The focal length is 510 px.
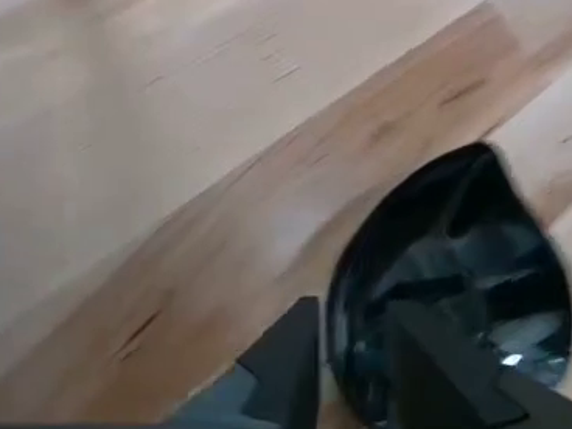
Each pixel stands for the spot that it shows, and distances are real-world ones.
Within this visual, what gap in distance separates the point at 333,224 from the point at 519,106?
3.82 inches

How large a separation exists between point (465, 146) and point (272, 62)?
7.6 cm

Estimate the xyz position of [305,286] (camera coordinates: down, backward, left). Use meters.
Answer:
(0.022, -0.155, -0.006)

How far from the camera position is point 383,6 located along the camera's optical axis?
0.602 feet

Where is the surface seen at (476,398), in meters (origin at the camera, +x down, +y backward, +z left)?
(0.024, -0.062, -0.024)

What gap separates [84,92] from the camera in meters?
0.145

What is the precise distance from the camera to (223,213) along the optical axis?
0.151 metres

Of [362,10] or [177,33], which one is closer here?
[177,33]

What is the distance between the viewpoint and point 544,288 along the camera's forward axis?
0.484ft

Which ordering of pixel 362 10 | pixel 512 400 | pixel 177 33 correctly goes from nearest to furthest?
pixel 512 400, pixel 177 33, pixel 362 10

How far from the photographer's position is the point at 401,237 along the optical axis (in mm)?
145

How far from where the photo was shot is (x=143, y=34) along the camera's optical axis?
0.153 metres

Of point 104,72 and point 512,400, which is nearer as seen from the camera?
point 512,400

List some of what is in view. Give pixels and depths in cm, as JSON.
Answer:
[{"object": "round black mini plate", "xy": [468, 266], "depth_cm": 14.4}]

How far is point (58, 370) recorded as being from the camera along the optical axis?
13.0 centimetres

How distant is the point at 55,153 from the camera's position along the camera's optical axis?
14.0cm

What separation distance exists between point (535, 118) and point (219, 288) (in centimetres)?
14.4
